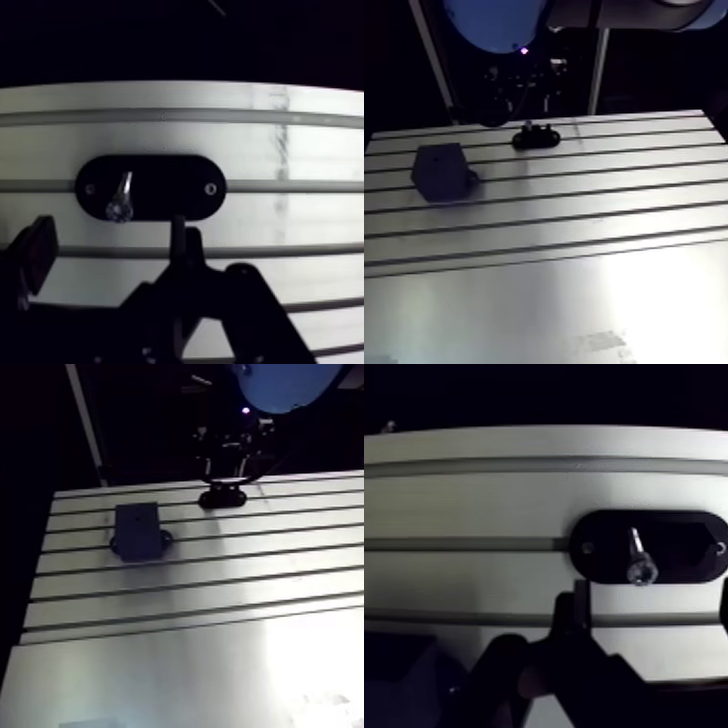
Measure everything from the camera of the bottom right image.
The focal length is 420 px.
For the black holder located at [698, 547] versus the bolt located at [639, 558], closer to the camera is the bolt.
From the lens, the spot at [618, 506] is about 25.5 cm away.
The picture puts the spot at [431, 541] at a depth of 27.2 cm.
The spot at [467, 620] lies at roughly 28.1 cm from the camera.
From where the picture was taken, the spot at [543, 569] is about 26.5 cm away.
From where the picture was taken, the spot at [582, 458] is about 25.5 cm away.
Looking through the camera, the spot at [460, 588] is about 27.1 cm away.
